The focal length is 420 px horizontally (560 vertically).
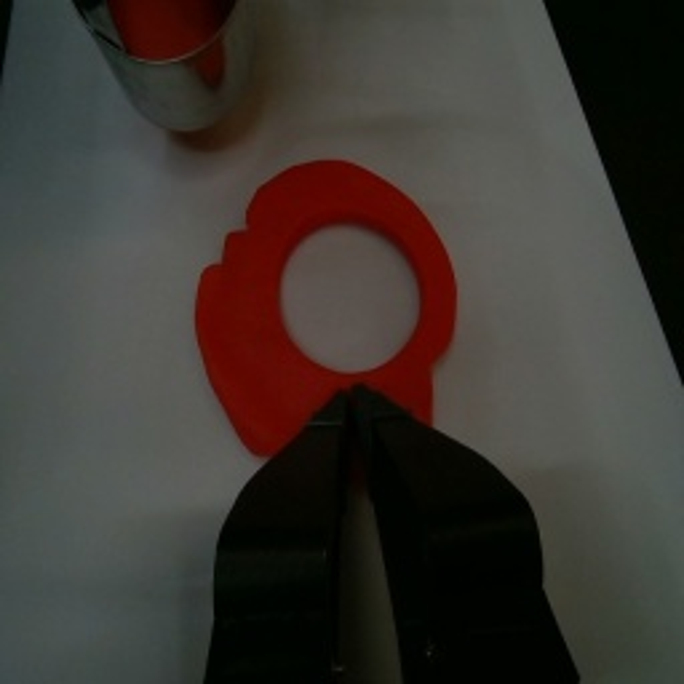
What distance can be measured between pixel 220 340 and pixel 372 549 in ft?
0.236

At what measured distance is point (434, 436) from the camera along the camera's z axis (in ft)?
0.337

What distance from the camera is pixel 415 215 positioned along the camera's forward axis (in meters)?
0.163

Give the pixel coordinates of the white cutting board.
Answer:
[533,161]

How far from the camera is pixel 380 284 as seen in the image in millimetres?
159

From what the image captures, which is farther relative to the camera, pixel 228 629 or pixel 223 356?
pixel 223 356

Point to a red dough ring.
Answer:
(268,335)

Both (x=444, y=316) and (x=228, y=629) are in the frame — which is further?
(x=444, y=316)

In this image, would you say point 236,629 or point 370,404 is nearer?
point 236,629

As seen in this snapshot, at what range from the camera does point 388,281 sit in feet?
0.523

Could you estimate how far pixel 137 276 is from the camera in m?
0.154

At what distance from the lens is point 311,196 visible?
16.2 cm

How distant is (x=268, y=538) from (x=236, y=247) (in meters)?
0.100

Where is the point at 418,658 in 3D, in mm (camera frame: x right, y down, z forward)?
(18, 55, 97)

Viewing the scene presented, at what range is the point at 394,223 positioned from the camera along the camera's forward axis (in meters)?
0.161

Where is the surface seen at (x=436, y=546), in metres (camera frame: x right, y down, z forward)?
(0.016, 0.026, 0.071)

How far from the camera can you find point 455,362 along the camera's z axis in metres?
0.152

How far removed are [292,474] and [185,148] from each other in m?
0.126

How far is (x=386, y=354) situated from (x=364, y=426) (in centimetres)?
3.3
